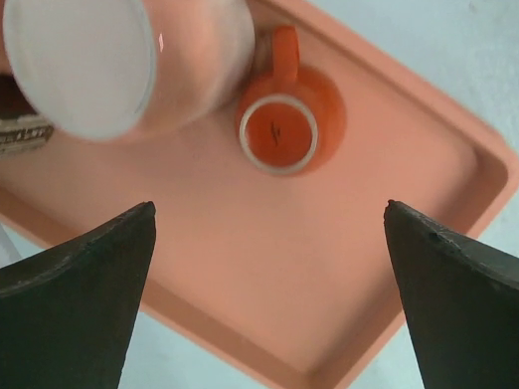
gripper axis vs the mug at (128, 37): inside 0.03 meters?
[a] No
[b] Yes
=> [a]
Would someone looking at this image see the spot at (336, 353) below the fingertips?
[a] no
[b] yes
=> [b]
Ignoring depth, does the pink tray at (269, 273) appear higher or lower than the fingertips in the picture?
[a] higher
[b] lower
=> [b]
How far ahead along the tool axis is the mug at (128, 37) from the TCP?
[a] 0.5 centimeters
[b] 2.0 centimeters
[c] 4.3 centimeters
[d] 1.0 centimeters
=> [c]
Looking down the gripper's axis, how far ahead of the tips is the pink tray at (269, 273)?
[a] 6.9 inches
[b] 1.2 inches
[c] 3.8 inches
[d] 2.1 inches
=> [b]
